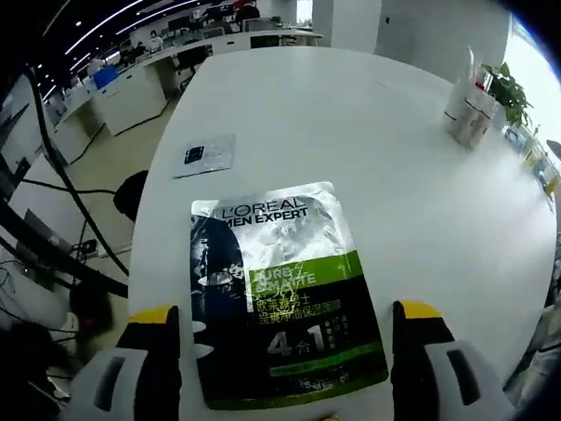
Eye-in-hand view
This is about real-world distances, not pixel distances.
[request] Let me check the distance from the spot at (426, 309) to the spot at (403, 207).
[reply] 10.0 cm
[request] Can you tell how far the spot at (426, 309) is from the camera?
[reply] 7.4 cm
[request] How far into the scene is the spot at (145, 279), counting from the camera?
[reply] 11.8 cm
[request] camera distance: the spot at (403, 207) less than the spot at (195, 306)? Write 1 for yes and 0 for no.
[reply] 0
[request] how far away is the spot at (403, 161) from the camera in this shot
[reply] 18.7 cm
